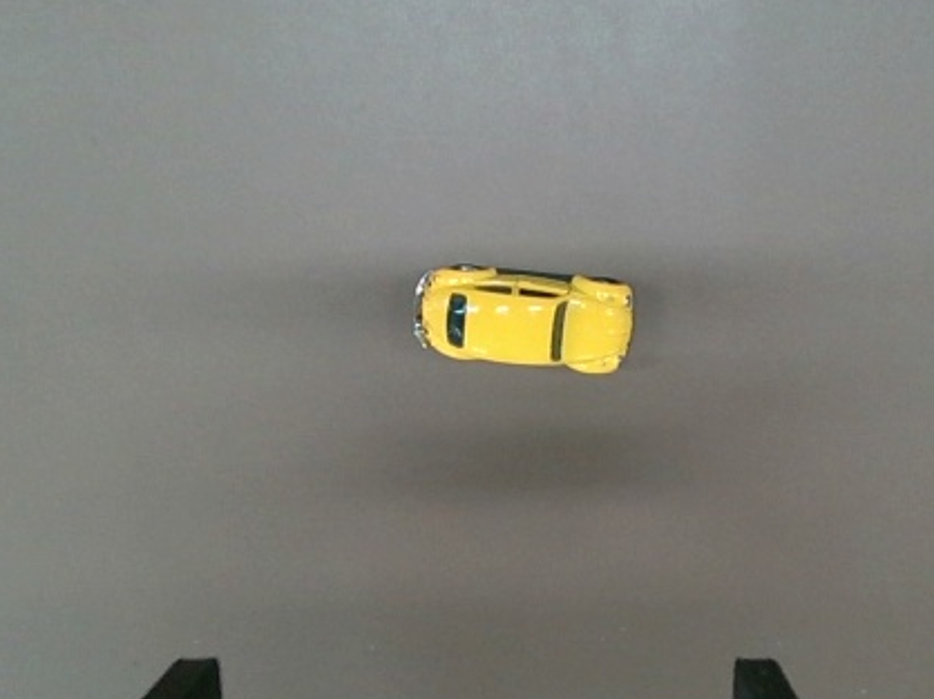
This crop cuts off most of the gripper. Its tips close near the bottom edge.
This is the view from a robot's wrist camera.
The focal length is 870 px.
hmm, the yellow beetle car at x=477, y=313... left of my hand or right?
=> Left.
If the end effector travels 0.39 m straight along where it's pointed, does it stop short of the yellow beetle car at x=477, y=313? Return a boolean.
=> False
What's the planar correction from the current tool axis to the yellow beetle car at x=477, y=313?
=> 0.019 m to the left; 0.056 m up.
